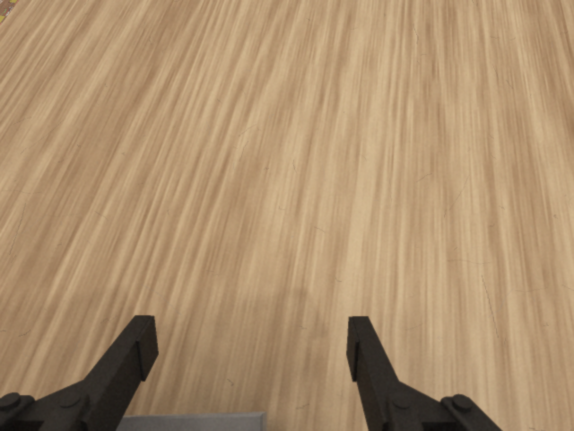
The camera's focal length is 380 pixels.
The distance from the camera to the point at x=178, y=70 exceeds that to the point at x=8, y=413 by 0.133m.
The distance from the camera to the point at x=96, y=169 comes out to 0.193m.
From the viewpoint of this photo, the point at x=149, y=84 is 0.219m away.
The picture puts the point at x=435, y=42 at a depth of 0.235m.
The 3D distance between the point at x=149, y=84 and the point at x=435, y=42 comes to 0.175m.
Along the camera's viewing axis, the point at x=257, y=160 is 0.196m out.
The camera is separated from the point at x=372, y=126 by 0.206m.
